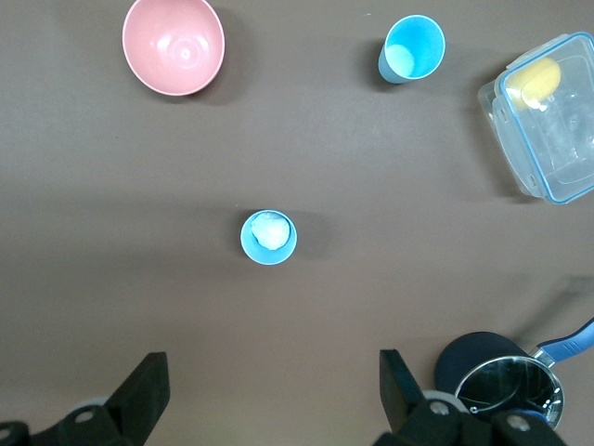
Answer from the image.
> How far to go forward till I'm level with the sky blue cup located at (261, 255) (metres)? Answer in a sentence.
In the pointing direction, the distance still to close between the jaws and the sky blue cup located at (261, 255) is 0.366 metres.
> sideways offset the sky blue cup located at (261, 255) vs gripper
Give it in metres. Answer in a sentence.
The sideways correction needed to align the end effector with the sky blue cup located at (261, 255) is 0.042 metres to the left.
